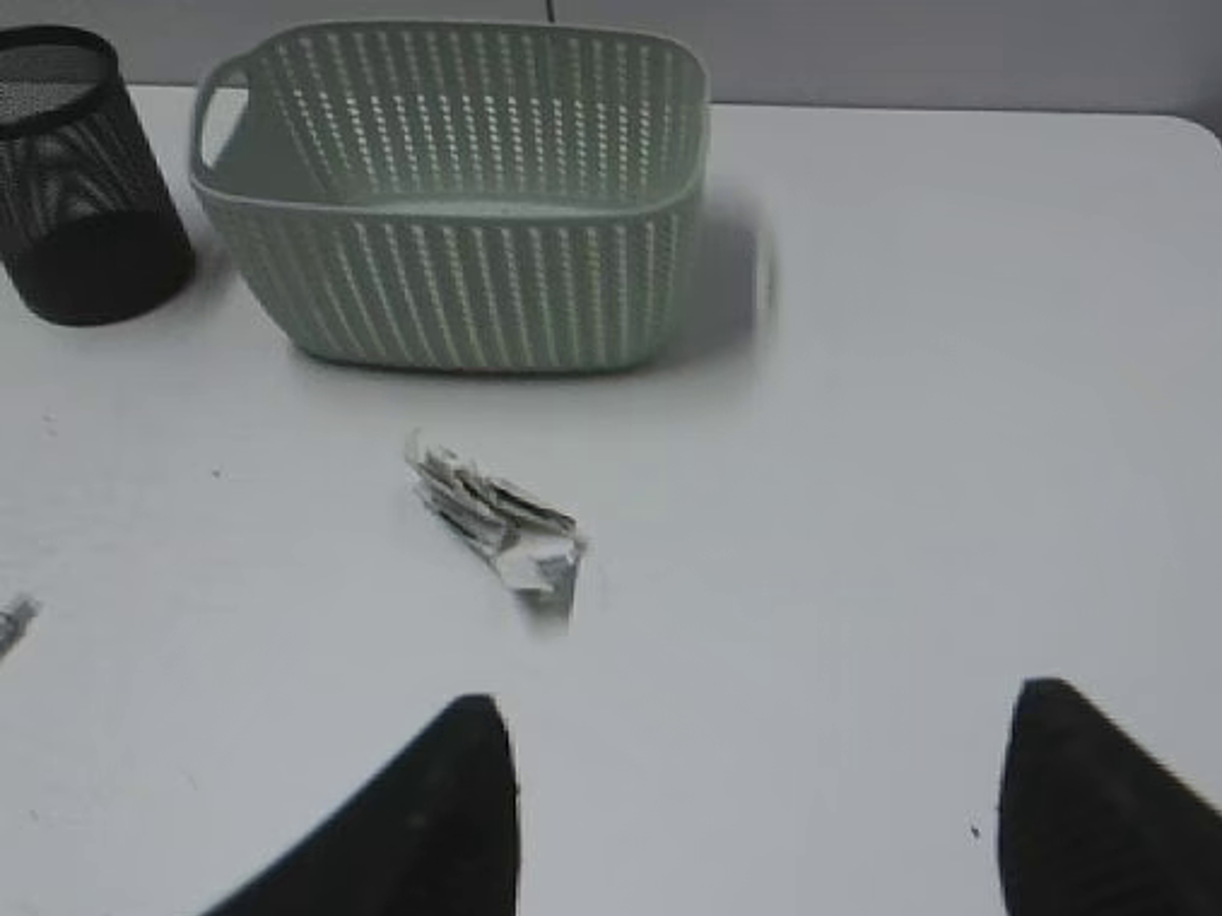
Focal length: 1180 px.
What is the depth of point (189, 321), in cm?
53.6
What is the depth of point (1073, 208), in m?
0.60
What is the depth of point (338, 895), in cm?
8.2
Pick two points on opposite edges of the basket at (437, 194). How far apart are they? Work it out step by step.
True size ≈ 18.9 cm
Edges: (195, 189), (698, 203)
Size in pixels = √((698 - 195)² + (203 - 189)²) = 503 px
